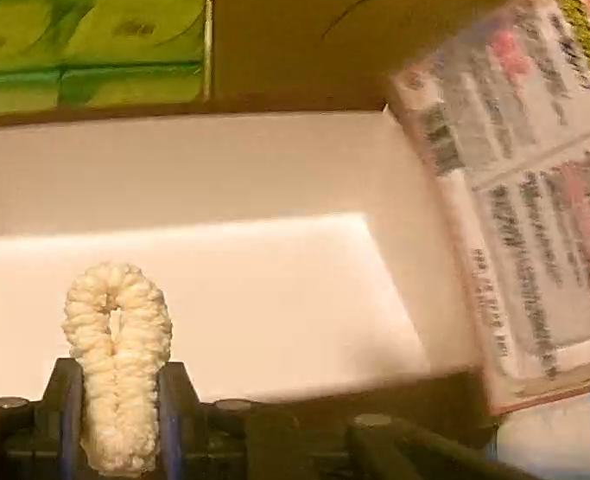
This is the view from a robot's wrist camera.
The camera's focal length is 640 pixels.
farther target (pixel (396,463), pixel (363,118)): pixel (363,118)
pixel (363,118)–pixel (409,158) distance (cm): 5.2
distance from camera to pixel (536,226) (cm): 20.9
